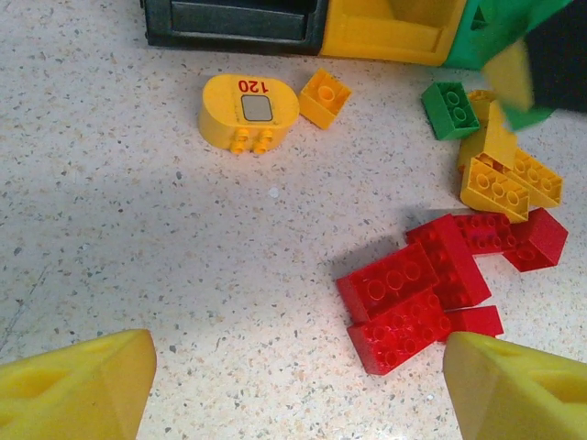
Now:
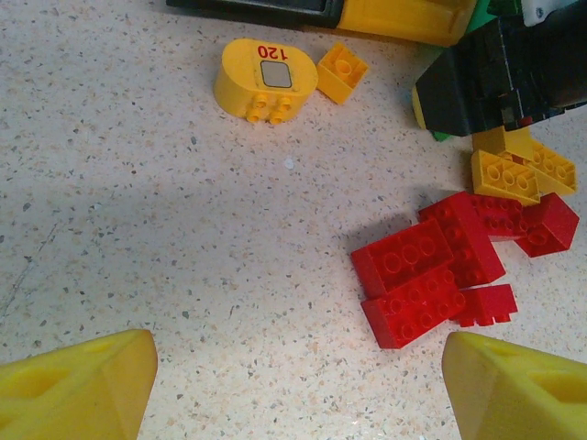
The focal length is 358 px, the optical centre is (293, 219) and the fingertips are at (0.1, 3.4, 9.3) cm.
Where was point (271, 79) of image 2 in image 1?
[252, 113]
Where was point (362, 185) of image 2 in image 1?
[348, 210]
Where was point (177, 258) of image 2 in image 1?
[164, 294]
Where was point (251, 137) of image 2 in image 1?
[236, 168]
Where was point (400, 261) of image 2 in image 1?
[384, 288]
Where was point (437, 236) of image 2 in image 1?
[422, 260]
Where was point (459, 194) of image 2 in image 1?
[444, 217]
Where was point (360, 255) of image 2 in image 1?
[345, 282]
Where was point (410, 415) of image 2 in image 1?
[397, 438]
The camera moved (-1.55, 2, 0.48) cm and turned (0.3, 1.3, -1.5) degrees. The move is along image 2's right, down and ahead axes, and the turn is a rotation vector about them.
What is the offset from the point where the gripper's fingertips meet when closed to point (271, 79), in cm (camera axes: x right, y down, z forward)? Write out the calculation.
Match in image 1: (252, 113)
Lens distortion: small
Corrected for the turn = (252, 113) rotated by (-0.3, -1.3, 1.5) degrees = (247, 114)
Shift in y = 114 - 79 = 35 px
Pixels from centre = 114 - 219 = -105 px
Depth = (focal length × move down - pixels from centre × move ahead) / shift = (358 × 2 - (-105) × 0.48) / 35 = (716 - (-50.4)) / 35 = 766.4 / 35 = 21.9 cm
Right of the camera = (x - centre x) × depth / focal length = (271 - 293) × 21.9 / 358 = -1.3 cm
Down from the camera = (y - centre y) × depth / focal length = (79 - 219) × 21.9 / 358 = -8.6 cm
From the fingertips = (right, down, depth) - fingertips = (-1.3, -8.6, 21.9) - (0.1, 3.4, 9.3) = (-1.4, -12.0, 12.6) cm
Between the fingers? no
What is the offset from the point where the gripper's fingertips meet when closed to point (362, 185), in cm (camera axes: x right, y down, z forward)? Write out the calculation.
Match in image 1: (348, 210)
Lens distortion: small
Corrected for the turn = (348, 210) rotated by (-0.3, -1.3, 1.5) degrees = (340, 213)
Shift in y = 213 - 185 = 28 px
Pixels from centre = 213 - 219 = -6 px
Depth = (focal length × move down - pixels from centre × move ahead) / shift = (358 × 2 - (-6) × 0.48) / 28 = (716 - (-2.88)) / 28 = 718.88 / 28 = 25.7 cm
Right of the camera = (x - centre x) × depth / focal length = (362 - 293) × 25.7 / 358 = 5.0 cm
Down from the camera = (y - centre y) × depth / focal length = (185 - 219) × 25.7 / 358 = -2.4 cm
From the fingertips = (right, down, depth) - fingertips = (5.0, -2.4, 25.7) - (0.1, 3.4, 9.3) = (4.9, -5.8, 16.4) cm
Between the fingers? no
